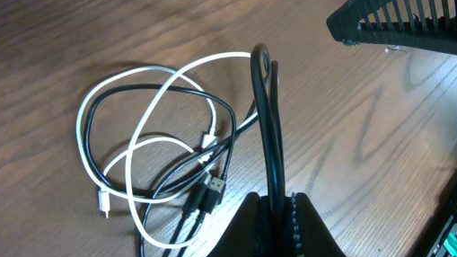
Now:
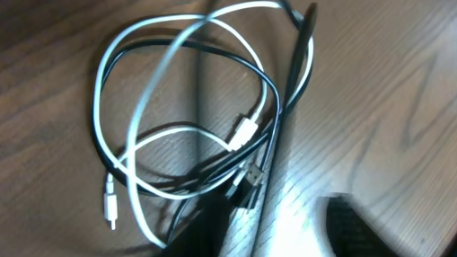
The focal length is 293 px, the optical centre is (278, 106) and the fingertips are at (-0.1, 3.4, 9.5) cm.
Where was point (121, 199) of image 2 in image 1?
[112, 196]
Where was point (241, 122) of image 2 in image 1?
[206, 135]
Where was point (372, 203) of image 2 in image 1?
[328, 211]
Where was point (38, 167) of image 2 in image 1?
[54, 165]
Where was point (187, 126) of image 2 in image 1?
[163, 136]
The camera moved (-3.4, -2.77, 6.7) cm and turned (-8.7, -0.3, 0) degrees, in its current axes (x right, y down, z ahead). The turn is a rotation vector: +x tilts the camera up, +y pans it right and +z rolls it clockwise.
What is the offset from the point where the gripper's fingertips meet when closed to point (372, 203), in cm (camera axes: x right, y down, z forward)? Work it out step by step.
In image 1: (328, 211)
Lens distortion: small
Without the rotation = (328, 211) rotated by (8.7, 0.3, 0) degrees = (328, 163)
Shift in x = 328 - 372 = -44 px
Pixels from centre = 328 - 278 = 50 px
Depth = (focal length * move right - pixels from centre * move ahead) / shift = (293 * (-3.4) - 50 * 6.7) / (-44) = (-996.2 - 335) / (-44) = -1331.2 / (-44) = 30.3 cm
Right of the camera = (x - centre x) * depth / focal length = (372 - 278) * 30.3 / 293 = 9.7 cm
Down from the camera = (y - centre y) * depth / focal length = (203 - 106) * 30.3 / 293 = 10.0 cm
From the fingertips = (right, down, depth) - fingertips = (9.7, 10.0, 30.3) - (-0.1, 3.4, 9.5) = (9.8, 6.6, 20.8) cm
Is that point where the fingertips would close? no
